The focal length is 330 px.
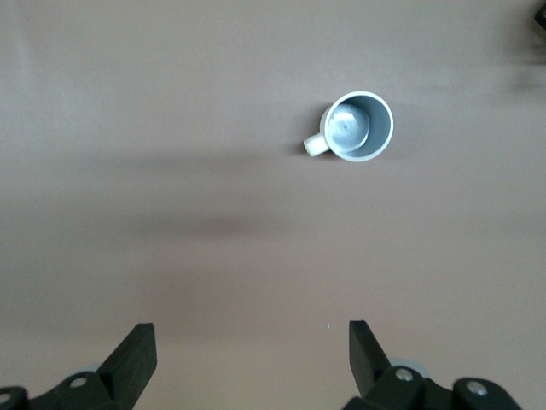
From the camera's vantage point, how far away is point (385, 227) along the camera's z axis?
0.52 metres

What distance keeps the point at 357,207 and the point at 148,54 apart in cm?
38.3

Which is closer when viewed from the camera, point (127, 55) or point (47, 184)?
point (127, 55)

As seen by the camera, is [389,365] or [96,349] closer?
[389,365]

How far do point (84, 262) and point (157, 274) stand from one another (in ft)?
0.41

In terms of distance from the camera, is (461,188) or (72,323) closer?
(461,188)

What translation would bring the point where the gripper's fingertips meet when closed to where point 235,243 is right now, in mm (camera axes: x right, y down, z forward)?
(-54, 1, 370)

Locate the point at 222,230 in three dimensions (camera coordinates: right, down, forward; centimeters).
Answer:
(-8.5, 3.8, 52.9)

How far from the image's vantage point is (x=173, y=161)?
0.51 metres

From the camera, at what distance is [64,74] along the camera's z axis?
482mm

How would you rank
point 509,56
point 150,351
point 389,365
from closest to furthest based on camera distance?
point 389,365, point 150,351, point 509,56

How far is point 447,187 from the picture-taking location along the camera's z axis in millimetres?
502

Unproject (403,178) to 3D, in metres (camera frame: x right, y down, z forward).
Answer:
(0.196, -0.043, 0.501)

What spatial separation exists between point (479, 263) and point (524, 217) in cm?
9.7

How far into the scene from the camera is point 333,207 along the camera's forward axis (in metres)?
0.52

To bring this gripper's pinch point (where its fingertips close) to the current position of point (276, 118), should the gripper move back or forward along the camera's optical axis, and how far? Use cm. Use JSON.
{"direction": "forward", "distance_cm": 32.3}

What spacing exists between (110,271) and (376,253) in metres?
0.44

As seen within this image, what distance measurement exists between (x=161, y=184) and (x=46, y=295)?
293mm

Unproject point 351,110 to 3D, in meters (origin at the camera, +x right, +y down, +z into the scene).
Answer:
(0.111, -0.138, 0.476)

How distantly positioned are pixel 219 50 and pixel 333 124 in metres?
0.19

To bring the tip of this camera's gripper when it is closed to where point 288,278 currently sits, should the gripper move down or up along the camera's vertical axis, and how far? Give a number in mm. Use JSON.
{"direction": "down", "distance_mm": 58}

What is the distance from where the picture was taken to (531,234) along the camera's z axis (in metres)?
0.51

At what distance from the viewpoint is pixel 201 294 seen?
0.56m

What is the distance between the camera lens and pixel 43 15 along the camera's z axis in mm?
465

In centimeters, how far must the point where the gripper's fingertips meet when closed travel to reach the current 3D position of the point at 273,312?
41.3

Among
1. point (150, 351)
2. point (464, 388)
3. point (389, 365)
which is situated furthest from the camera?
point (150, 351)

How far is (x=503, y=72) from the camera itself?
46.1cm
